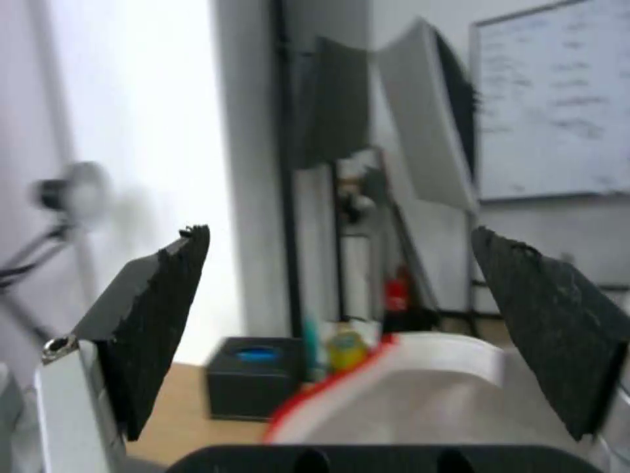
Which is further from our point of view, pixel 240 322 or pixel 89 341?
pixel 240 322

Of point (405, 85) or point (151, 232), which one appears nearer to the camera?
point (151, 232)

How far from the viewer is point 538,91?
7.300 ft

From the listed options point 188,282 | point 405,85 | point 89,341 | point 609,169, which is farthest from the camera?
point 609,169

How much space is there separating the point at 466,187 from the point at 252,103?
3.588ft

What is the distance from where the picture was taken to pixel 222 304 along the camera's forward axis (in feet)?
2.81

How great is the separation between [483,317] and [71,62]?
2.92 meters

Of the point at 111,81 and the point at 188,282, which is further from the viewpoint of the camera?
the point at 111,81

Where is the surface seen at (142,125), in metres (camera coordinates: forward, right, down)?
(0.835, -0.444, -0.220)

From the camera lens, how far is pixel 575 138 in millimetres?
2203

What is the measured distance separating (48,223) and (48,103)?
0.902 ft

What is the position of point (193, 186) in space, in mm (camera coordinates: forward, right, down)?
(812, -304, -100)

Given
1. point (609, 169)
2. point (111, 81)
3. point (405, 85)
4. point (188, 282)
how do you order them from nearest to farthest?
1. point (188, 282)
2. point (111, 81)
3. point (405, 85)
4. point (609, 169)

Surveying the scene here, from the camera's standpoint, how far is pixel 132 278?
90 millimetres

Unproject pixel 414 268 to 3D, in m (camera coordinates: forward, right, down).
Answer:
(2.814, 0.867, 0.189)

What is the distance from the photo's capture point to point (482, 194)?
2.46m

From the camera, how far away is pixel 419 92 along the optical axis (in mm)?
1504

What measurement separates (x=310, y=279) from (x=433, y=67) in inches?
33.17

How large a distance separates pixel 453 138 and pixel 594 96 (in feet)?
4.80

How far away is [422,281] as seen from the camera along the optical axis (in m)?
2.79

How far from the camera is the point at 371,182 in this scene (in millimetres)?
2376

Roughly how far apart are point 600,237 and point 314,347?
8.187 feet

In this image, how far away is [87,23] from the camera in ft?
2.69
